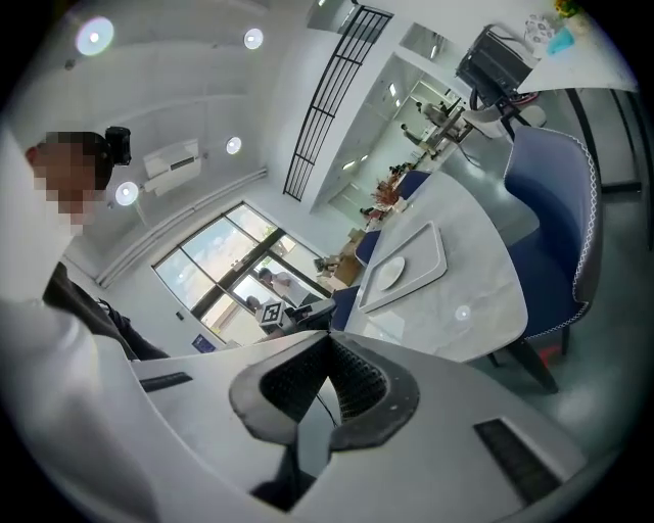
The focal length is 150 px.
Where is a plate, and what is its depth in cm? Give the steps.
Position in the image: (392, 271)
Edge pixels: (378, 289), (401, 257)
Size in the image = sqrt((401 - 378)^2 + (289 - 257)^2) = 39 px
True size ≈ 15.4 cm
Depth = focal length * true size / size in the image = 150 * 15.4 / 39 = 59.2 cm
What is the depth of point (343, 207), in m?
6.129
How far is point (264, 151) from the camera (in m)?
4.395
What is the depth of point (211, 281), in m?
3.167
